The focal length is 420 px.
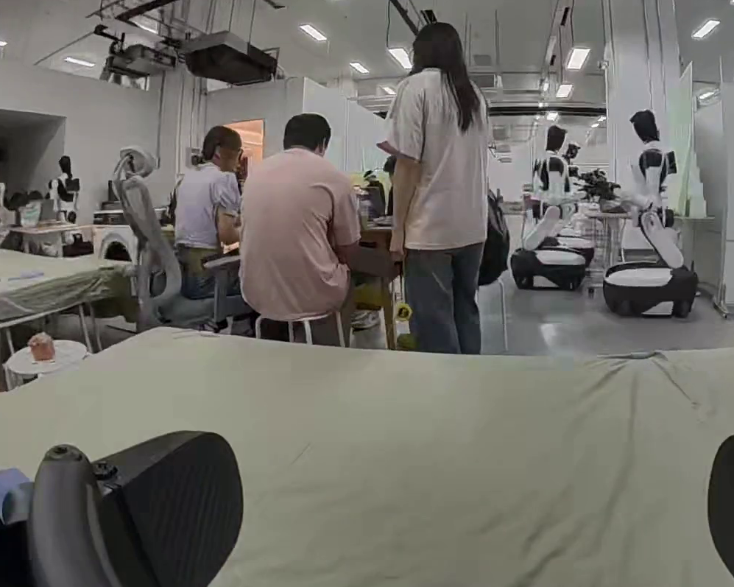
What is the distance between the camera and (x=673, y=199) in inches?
102.43

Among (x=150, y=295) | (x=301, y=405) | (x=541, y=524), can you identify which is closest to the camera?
(x=541, y=524)

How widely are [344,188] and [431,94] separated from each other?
508 millimetres

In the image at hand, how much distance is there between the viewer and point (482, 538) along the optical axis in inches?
18.98

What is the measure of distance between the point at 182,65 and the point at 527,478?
7.988m

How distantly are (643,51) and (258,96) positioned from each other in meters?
6.222

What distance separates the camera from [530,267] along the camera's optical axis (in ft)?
11.656

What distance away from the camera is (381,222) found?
212.2cm

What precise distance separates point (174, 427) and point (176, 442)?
823 mm

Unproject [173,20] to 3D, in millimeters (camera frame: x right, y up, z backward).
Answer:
(-3552, 4233, -5658)

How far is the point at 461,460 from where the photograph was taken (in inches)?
26.04

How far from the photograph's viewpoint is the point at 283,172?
1553 millimetres

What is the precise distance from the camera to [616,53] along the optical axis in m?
4.345

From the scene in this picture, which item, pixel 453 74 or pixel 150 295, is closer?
pixel 453 74

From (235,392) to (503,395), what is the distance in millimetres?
605

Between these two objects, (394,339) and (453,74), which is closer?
(453,74)

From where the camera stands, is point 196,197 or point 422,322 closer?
point 422,322

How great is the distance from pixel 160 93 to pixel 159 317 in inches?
254.61

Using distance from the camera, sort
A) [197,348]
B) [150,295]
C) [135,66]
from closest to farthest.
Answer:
[197,348]
[150,295]
[135,66]

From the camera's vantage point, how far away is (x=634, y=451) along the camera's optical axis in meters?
0.583

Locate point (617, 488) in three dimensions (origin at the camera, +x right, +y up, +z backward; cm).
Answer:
(34.8, -30.9, -51.0)

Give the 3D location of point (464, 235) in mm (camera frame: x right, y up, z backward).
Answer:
(328, 196, -1385)

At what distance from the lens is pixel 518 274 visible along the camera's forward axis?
3.623 metres
